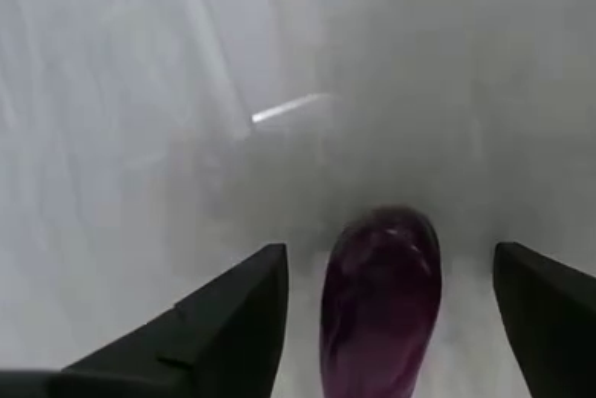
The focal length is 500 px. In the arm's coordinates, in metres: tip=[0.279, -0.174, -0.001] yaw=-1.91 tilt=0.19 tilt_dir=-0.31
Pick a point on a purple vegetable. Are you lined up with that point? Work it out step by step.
Purple vegetable: pixel (381, 322)
Where the gripper would land: (392, 275)
Offset right in the image ≈ -0.003 m
Offset up in the image ≈ -0.002 m
Image right, in the arm's axes = (cos(yaw), sin(yaw)) = (cos(-1.91), sin(-1.91)) = (-0.333, -0.943)
Image up, in the arm's axes = (-sin(yaw), cos(yaw)) = (0.943, -0.333)
Move = offset right × image right + offset up × image up = -0.003 × (-0.333, -0.943) + (-0.002) × (0.943, -0.333) = (-0.001, 0.003) m
New position = tip + move = (0.279, -0.174) + (-0.001, 0.003) = (0.278, -0.171) m
Length of the move = √((-0.001)² + 0.003²) = 0.003 m
Lined up (within 0.02 m)? 0.003 < 0.02, so yes
